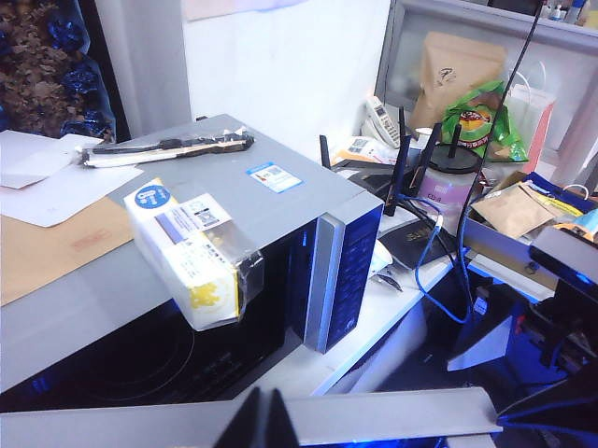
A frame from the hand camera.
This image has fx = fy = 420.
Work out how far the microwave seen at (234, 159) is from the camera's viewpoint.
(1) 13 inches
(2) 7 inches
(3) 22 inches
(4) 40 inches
(3) 22 inches
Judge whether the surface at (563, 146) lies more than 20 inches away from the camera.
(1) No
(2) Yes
(2) Yes
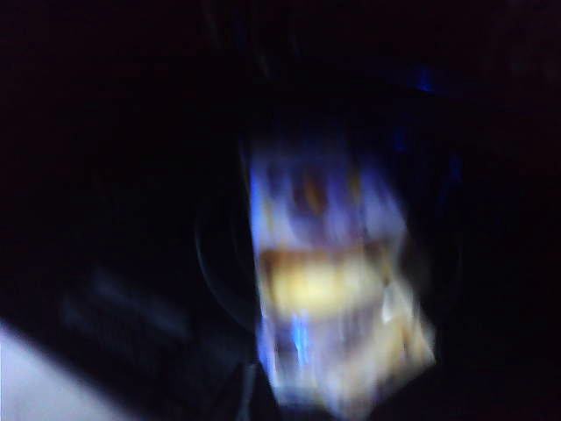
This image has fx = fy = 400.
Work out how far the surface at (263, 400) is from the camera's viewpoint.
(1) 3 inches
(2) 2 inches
(1) 3 inches
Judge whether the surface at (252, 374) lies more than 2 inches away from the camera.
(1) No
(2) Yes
(2) Yes
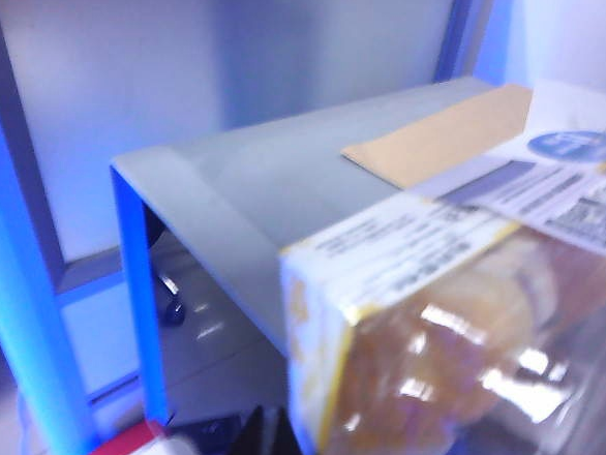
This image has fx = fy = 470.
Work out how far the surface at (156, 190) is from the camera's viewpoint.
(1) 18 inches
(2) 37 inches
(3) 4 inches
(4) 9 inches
(4) 9 inches
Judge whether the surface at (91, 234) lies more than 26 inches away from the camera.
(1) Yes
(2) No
(2) No
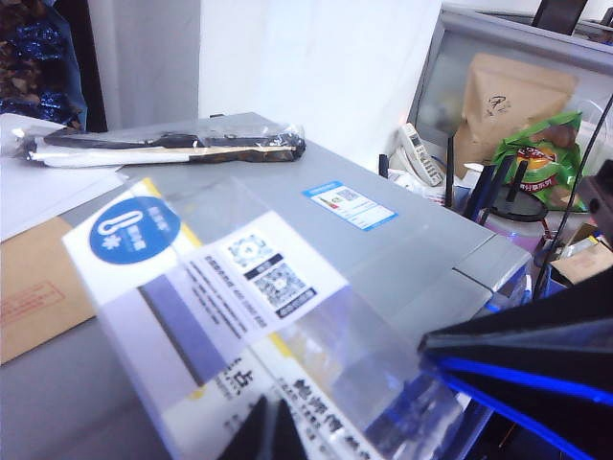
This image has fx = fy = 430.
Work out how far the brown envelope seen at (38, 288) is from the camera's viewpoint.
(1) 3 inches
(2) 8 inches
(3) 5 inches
(2) 8 inches
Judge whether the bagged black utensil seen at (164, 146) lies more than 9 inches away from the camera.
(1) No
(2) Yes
(2) Yes
